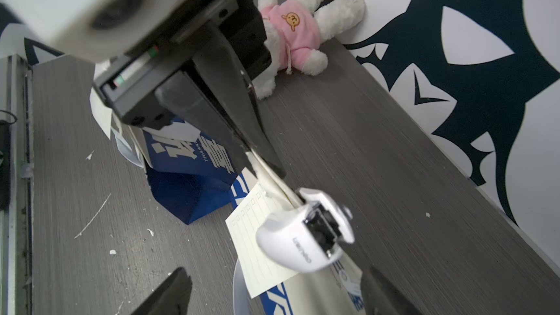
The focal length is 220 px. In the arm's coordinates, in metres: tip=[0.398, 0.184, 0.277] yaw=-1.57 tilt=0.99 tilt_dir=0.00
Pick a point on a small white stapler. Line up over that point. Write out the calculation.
Small white stapler: at (306, 233)
Going straight down, the gripper lands at: (283, 281)
Gap right in the picture ≈ 0.009 m
Gap up in the picture ≈ 0.014 m
Picture right, in the arm's axes = (cos(yaw), sin(yaw)) = (cos(-1.57), sin(-1.57)) = (0.001, -1.000)
Picture up, in the arm's axes = (-sin(yaw), cos(yaw)) = (1.000, 0.001)
Move = gap right * picture right + gap up * picture up = 0.009 * (0.001, -1.000) + 0.014 * (1.000, 0.001) = (0.014, -0.009) m
Target = tip + move = (0.398, 0.184) + (0.014, -0.009) = (0.412, 0.175) m
Length of the move = sqrt(0.014^2 + (-0.009)^2) = 0.017 m
Already lined up (within 0.02 m)? 0.017 < 0.02, so yes
